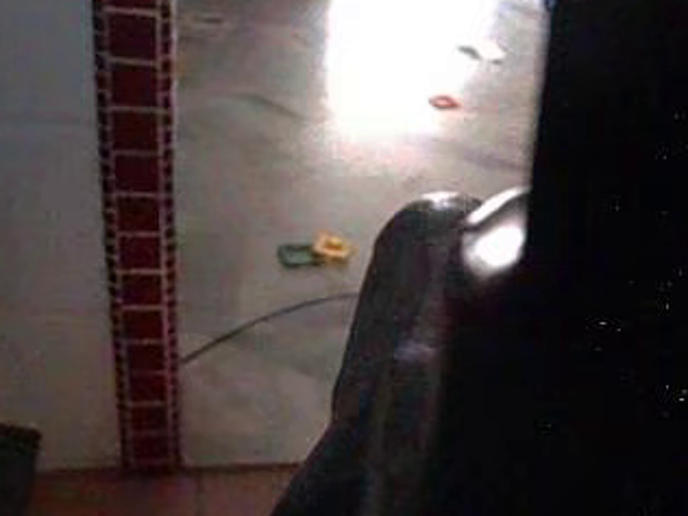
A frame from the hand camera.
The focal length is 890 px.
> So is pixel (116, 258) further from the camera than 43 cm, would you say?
yes
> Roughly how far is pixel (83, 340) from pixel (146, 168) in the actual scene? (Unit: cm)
Roughly 24.2 cm.
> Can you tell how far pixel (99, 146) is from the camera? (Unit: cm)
Its depth is about 93.6 cm.
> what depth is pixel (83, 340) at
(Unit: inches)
Close to 42.1 in.
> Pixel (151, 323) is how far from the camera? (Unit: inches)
Somewhere near 41.6 in.
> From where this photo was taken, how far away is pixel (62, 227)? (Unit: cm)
Estimated at 98.4 cm.
